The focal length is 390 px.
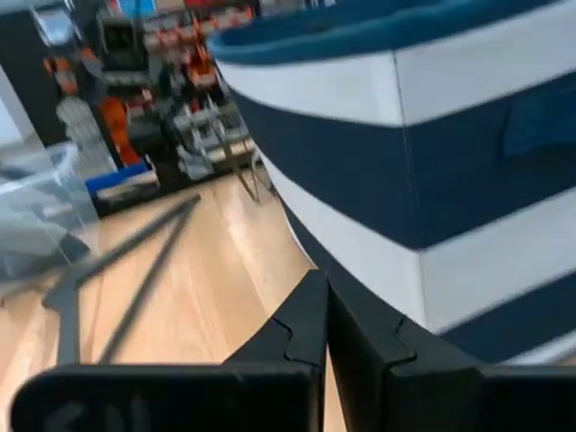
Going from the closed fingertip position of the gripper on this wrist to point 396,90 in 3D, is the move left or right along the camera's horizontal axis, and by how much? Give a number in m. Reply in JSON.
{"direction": "right", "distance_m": 0.029}

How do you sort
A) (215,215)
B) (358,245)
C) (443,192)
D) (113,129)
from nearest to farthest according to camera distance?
(443,192) < (358,245) < (215,215) < (113,129)

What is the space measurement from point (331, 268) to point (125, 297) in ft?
0.981

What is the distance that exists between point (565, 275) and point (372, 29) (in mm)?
190

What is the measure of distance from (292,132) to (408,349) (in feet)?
0.601

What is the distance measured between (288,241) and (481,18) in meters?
0.407

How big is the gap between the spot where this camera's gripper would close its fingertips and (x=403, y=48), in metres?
0.084

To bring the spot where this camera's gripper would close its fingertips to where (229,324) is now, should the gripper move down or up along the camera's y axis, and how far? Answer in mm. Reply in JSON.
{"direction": "down", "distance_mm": 95}

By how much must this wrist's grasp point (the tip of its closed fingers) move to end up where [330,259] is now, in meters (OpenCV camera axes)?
(0.025, 0.017, 0.210)

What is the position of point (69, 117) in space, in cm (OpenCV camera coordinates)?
(-154.6, -69.8, 270.3)

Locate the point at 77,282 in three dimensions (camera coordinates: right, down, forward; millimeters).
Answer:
(-297, 94, 538)

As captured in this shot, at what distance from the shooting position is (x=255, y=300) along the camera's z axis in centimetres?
42.9

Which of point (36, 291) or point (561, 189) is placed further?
point (36, 291)

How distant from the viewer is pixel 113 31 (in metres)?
0.539

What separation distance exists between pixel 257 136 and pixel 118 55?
0.343 meters

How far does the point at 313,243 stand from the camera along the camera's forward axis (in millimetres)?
352

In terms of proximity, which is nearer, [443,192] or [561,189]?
[443,192]

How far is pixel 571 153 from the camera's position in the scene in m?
0.180

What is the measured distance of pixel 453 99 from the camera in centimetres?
14.5

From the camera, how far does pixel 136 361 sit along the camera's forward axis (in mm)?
387

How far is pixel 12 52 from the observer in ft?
9.468

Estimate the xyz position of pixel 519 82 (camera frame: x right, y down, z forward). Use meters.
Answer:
(0.090, -0.052, 0.150)

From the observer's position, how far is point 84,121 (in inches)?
107.58

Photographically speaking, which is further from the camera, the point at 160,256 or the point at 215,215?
the point at 215,215

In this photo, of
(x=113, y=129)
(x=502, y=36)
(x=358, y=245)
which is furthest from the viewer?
(x=113, y=129)

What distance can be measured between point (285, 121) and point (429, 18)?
0.115 meters

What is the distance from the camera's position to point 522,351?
250 mm
